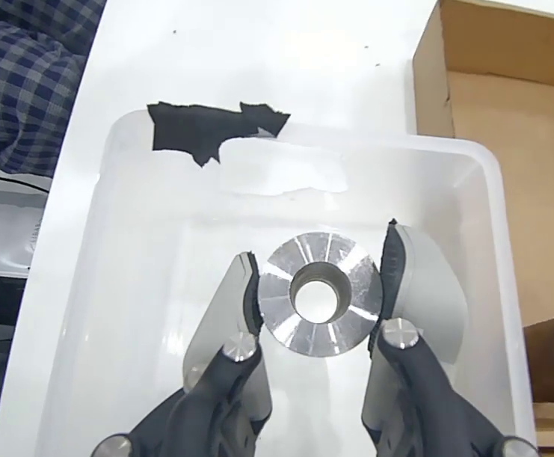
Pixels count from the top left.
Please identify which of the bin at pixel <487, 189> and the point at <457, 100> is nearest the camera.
bin at pixel <487, 189>

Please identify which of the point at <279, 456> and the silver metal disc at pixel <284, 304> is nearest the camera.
silver metal disc at pixel <284, 304>

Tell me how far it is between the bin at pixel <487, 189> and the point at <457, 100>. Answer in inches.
7.1

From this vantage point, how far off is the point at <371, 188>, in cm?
21.8

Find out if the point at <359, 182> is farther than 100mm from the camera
yep

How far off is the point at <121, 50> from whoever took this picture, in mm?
336

